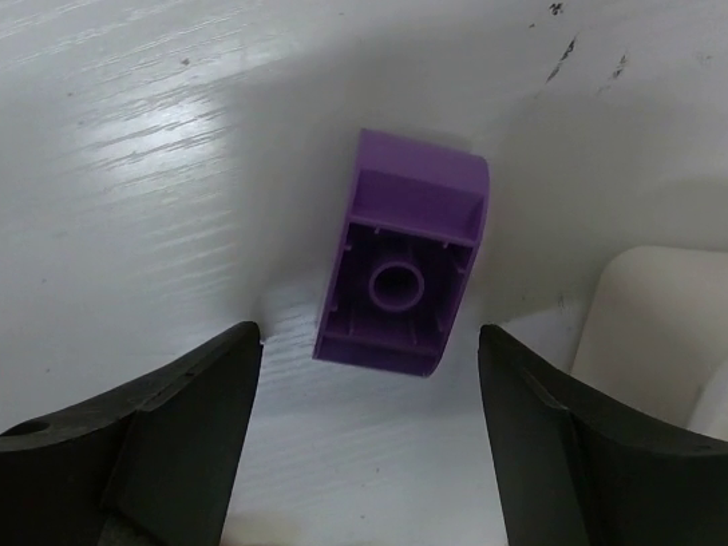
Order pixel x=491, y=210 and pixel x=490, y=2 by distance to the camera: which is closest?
Pixel x=490, y=2 sits closer.
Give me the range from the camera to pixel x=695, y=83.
Depth: 12.5 cm.
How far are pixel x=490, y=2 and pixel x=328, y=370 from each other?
That's roughly 10.8 cm.
